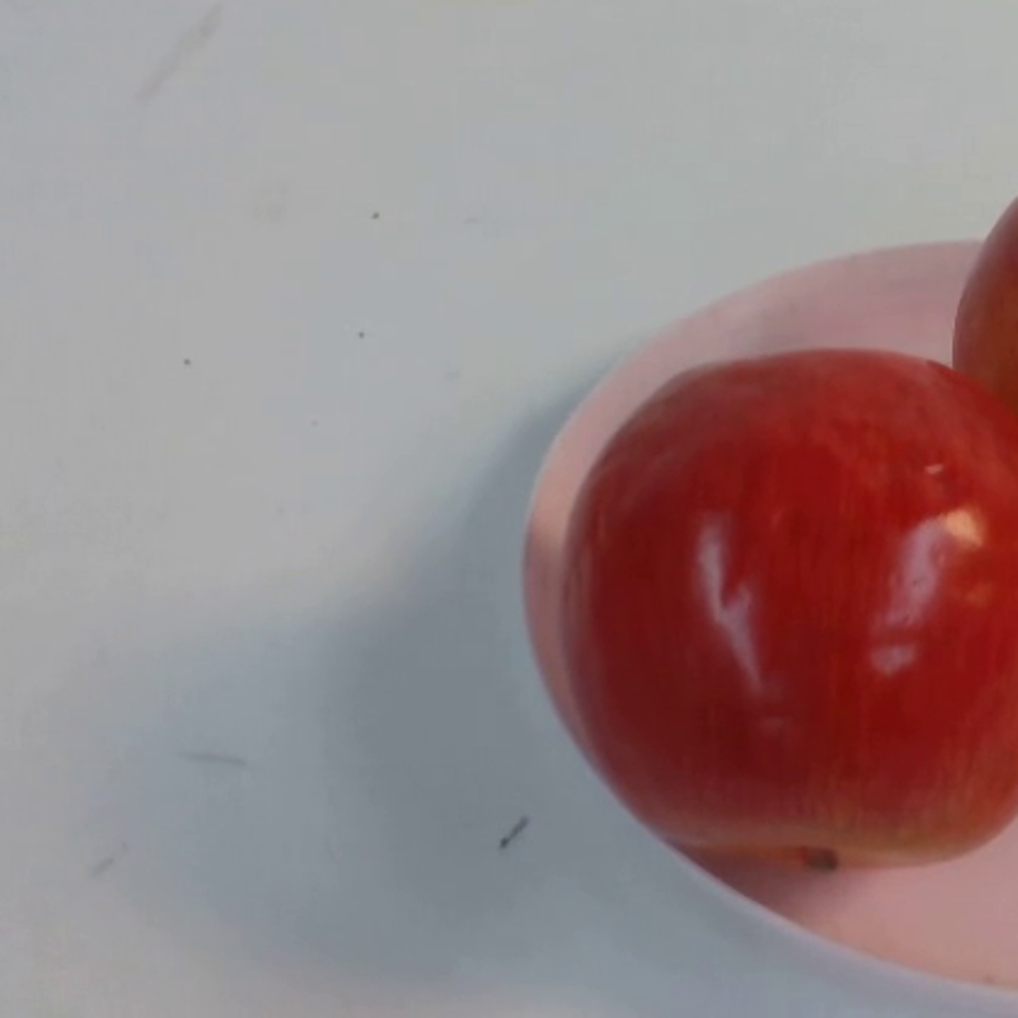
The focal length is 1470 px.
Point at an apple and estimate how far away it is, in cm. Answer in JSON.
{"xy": [829, 586], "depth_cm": 19.1}
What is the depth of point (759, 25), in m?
0.464
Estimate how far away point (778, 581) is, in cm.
19.2
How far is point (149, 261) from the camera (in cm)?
38.0
